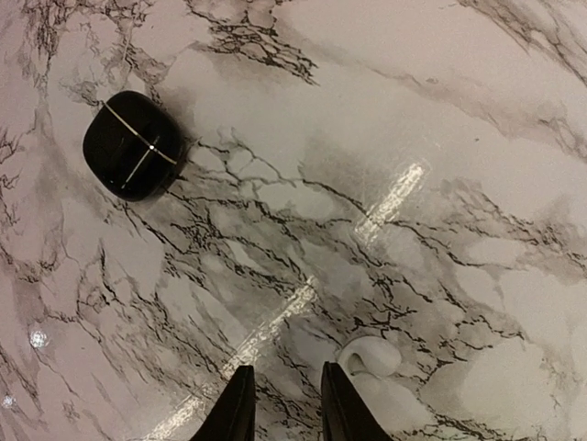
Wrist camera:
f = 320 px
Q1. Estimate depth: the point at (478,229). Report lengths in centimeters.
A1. Around 11.6 centimeters.

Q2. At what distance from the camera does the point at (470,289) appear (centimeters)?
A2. Around 11.4 centimeters.

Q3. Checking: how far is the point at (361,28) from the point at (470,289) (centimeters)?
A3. Around 13.2 centimeters.

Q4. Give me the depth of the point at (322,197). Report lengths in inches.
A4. Around 5.1 inches.

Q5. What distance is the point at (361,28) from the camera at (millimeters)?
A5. Around 135 millimeters.

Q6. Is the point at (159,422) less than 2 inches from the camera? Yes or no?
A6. No.

